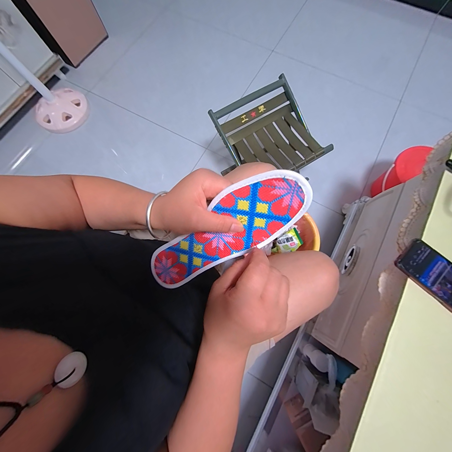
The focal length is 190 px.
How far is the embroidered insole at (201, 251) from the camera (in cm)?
24.9
